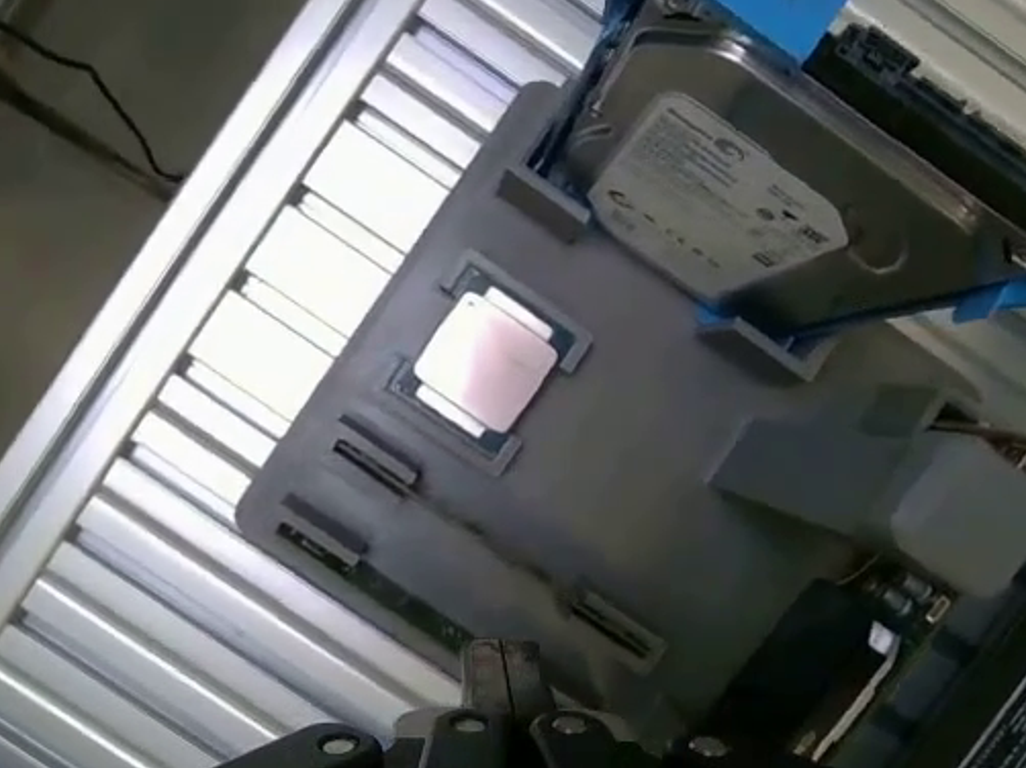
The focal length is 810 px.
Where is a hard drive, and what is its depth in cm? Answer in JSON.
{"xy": [720, 176], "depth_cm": 20.6}
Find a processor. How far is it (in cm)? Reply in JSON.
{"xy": [485, 358], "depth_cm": 29.3}
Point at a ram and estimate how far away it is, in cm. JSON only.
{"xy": [393, 589], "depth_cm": 30.2}
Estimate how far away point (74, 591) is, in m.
0.320
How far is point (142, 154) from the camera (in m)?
1.128
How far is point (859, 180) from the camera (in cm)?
17.1
